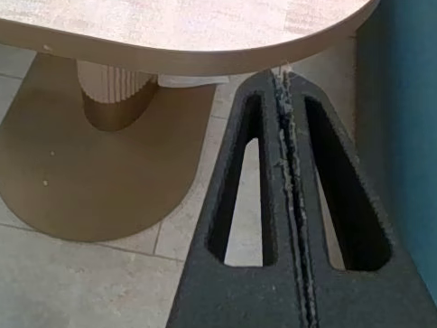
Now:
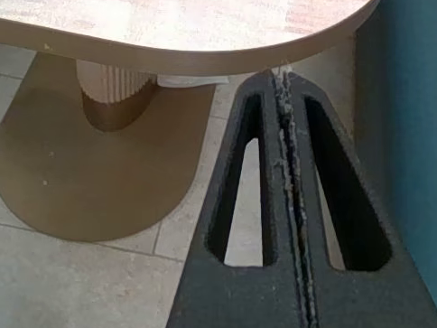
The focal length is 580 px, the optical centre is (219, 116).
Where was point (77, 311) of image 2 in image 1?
[77, 311]
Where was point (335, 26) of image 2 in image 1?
[335, 26]
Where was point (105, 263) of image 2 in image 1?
[105, 263]
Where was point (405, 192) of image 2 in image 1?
[406, 193]
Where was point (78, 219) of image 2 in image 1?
[78, 219]
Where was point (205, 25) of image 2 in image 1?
[204, 25]
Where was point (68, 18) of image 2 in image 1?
[66, 18]
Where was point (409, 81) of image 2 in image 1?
[410, 81]
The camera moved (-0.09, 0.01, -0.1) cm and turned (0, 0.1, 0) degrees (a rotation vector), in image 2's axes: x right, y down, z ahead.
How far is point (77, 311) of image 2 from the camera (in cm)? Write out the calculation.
In image 1: (77, 311)
Lens distortion: small
With the camera's turn undone = (77, 311) rotated by (0, -0.1, 0) degrees = (76, 311)
Shift in x = 76 - 77 = -1 px, too small to triangulate
Depth ≈ 92.9 cm
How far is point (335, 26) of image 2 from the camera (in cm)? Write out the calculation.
In image 1: (335, 26)
Lens distortion: small
With the camera's turn undone = (335, 26) rotated by (0, -0.1, 0) degrees = (334, 26)
Shift in x = 334 - 335 = -1 px, too small to triangulate
Depth ≈ 32.0 cm
